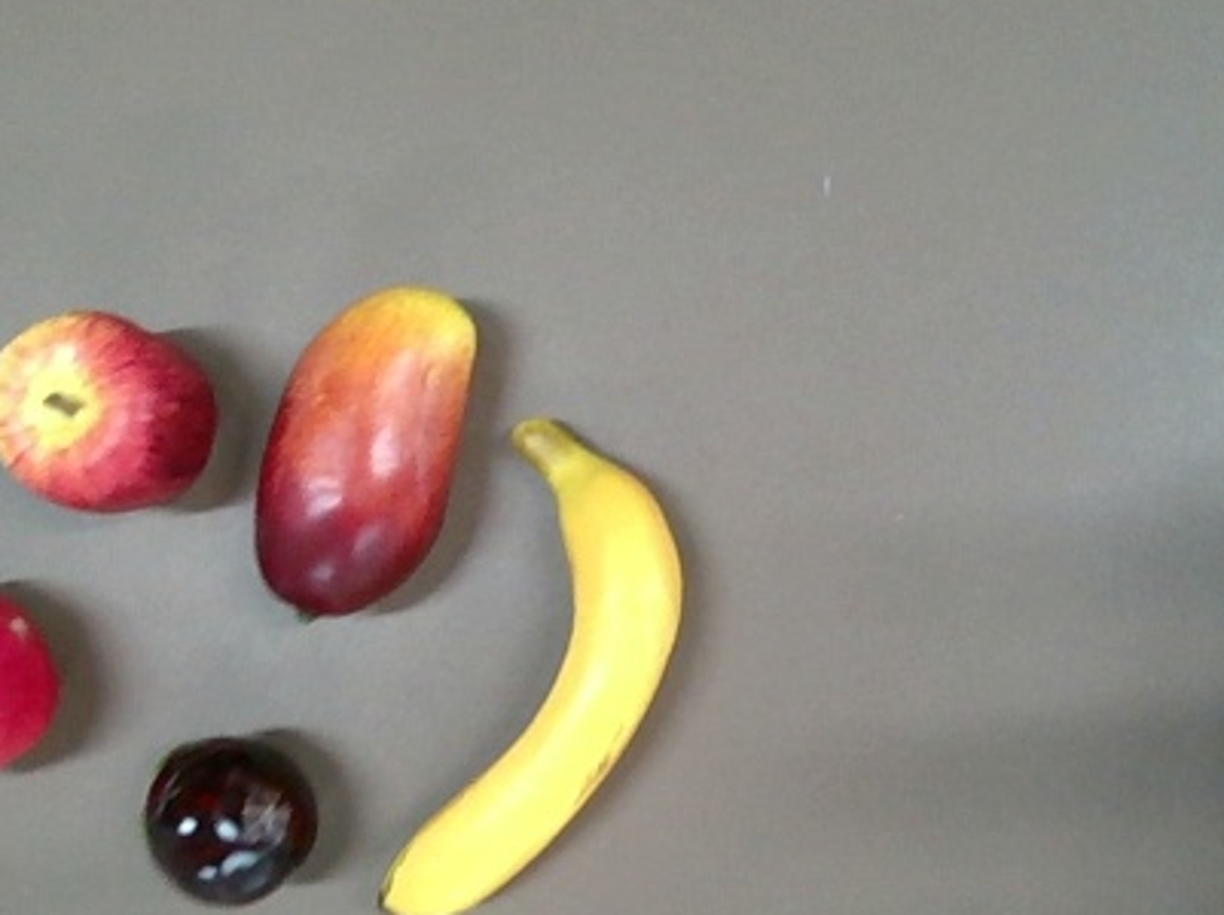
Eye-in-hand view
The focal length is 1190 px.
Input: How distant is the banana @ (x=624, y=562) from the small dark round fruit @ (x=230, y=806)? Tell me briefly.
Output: Going straight from the small dark round fruit @ (x=230, y=806) to the banana @ (x=624, y=562) covers 163 mm.
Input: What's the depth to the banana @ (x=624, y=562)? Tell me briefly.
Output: The distance from the camera to the banana @ (x=624, y=562) is 411 mm.
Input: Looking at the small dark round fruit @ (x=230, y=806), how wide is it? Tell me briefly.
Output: To grasp the small dark round fruit @ (x=230, y=806), the gripper must open about 59 mm.
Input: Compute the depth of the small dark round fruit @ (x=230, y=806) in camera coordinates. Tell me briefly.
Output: The small dark round fruit @ (x=230, y=806) appears at a camera distance of 415 mm.
